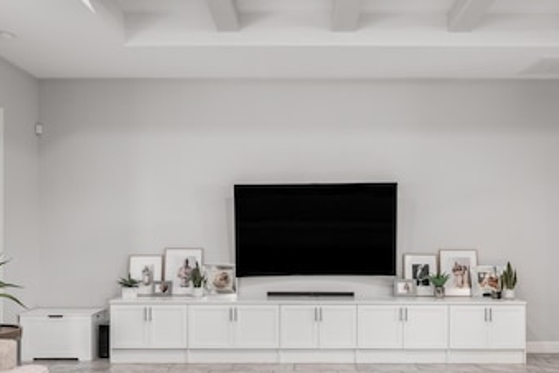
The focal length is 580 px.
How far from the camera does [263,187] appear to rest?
5903 millimetres

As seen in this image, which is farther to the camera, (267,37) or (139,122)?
(139,122)

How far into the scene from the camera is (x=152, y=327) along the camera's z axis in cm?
564

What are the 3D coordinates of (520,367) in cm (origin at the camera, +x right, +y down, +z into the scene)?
(228, 171, 517)

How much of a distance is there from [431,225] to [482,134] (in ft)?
3.62

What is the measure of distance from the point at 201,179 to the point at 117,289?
144 centimetres

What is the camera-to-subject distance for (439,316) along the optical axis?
5410 mm

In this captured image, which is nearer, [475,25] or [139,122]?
[475,25]

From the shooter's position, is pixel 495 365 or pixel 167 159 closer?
pixel 495 365

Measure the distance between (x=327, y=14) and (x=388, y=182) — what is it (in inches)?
73.8

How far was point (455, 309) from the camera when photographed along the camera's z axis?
540 centimetres

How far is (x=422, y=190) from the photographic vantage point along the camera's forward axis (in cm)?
597

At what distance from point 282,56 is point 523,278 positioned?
132 inches

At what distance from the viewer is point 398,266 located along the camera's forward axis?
592cm

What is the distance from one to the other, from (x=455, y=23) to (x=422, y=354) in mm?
3046

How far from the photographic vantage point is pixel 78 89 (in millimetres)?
6378

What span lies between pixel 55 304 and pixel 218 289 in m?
1.72

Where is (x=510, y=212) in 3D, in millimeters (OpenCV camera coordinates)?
(2451, 269, 5889)

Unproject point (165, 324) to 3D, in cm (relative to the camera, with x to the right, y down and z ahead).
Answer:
(-108, 133, 563)

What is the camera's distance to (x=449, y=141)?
5.97 metres

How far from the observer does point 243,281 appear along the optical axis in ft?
19.8
